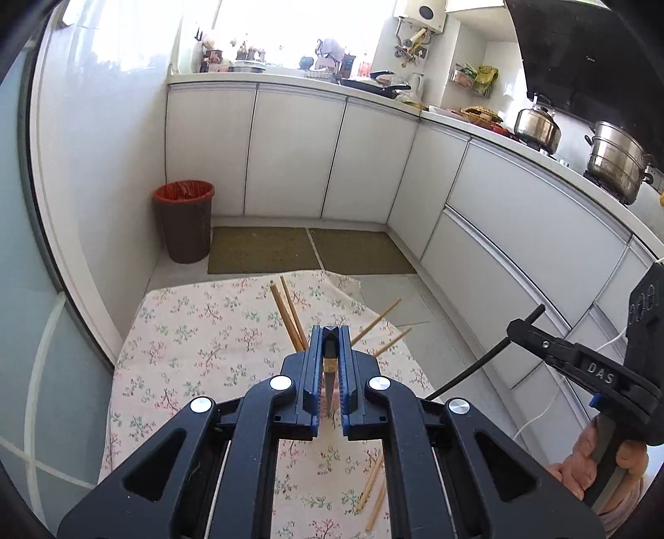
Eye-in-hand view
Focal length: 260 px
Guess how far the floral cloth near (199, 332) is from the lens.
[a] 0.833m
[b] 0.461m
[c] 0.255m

[b]

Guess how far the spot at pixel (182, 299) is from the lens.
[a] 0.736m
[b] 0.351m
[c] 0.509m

[c]

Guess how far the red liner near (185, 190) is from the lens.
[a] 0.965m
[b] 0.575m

[a]

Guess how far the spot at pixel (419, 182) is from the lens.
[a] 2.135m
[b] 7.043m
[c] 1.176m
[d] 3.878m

[c]

